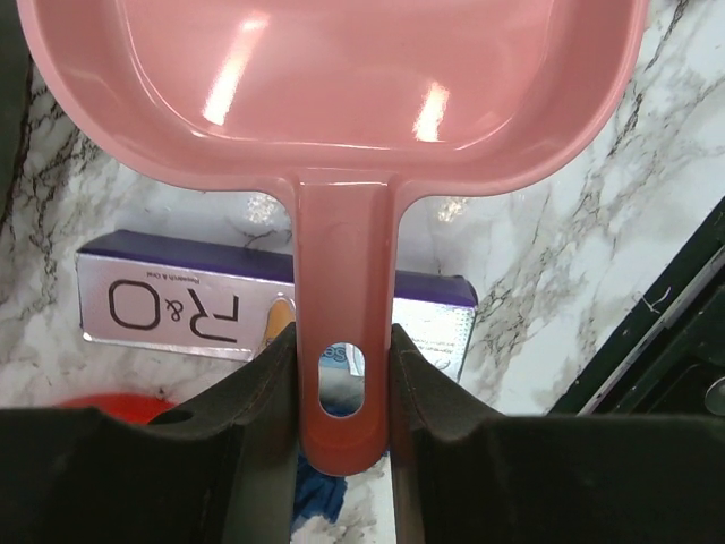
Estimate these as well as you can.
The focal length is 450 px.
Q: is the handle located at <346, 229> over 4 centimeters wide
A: No.
